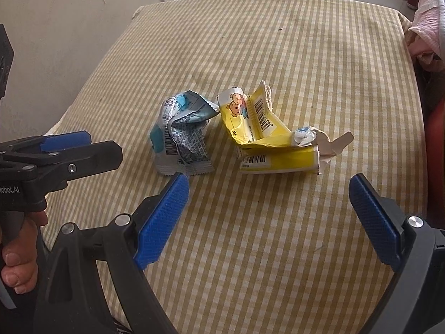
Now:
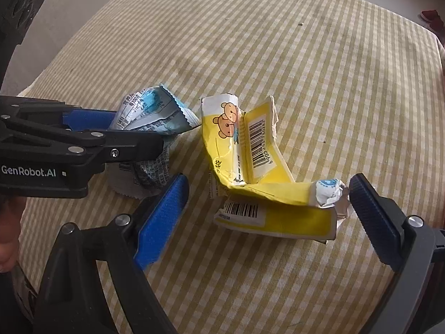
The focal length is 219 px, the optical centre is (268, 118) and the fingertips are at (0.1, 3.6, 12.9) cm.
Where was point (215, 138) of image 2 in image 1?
[230, 118]
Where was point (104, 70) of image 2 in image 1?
[132, 94]
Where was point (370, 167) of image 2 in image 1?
[350, 118]
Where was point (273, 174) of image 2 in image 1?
[275, 133]
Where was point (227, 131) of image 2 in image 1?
[237, 112]
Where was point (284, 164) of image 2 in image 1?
[283, 125]
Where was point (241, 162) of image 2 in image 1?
[253, 130]
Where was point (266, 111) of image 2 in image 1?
[262, 92]
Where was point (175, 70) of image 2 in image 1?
[193, 81]
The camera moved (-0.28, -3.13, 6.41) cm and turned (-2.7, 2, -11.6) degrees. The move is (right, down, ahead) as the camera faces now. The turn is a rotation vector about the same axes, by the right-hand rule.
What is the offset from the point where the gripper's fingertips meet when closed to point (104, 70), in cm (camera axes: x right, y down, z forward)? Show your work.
Match in image 1: (132, 94)
Lens distortion: too large to triangulate
Depth: about 19.6 cm
Right of the camera: about -19.0 cm
Down from the camera: about -5.5 cm
From the fingertips = (right, down, depth) - fingertips = (-19.0, -5.5, 19.6) - (0.1, 3.6, 12.9) = (-19.1, -9.1, 6.7) cm
If I closed now, would that point be between the fingertips? no
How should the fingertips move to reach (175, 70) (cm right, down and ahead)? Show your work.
Match in image 1: (193, 81)
Lens distortion: too large to triangulate
Depth: about 19.4 cm
Right of the camera: about -8.9 cm
Down from the camera: about -4.6 cm
From the fingertips = (right, down, depth) - fingertips = (-8.9, -4.6, 19.4) - (0.1, 3.6, 12.9) = (-9.0, -8.2, 6.5) cm
If I closed now, would that point be between the fingertips? no
